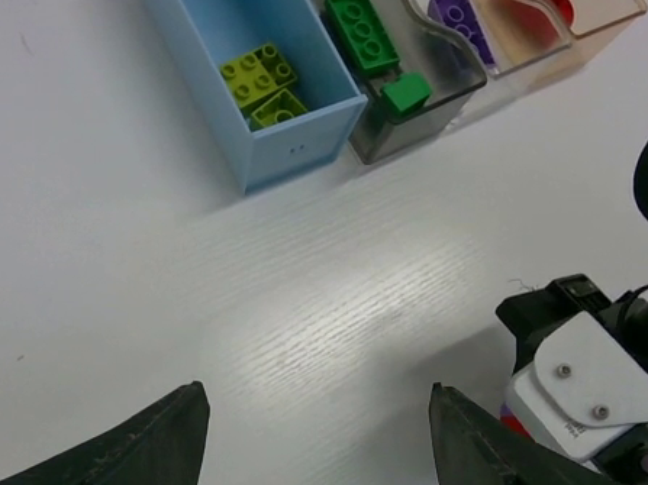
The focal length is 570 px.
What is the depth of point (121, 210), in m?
0.35
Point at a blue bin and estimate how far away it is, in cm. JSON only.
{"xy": [212, 22], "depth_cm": 39.3}
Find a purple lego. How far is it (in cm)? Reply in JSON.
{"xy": [450, 9], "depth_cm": 42.1}
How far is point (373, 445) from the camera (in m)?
0.36
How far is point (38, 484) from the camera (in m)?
0.08
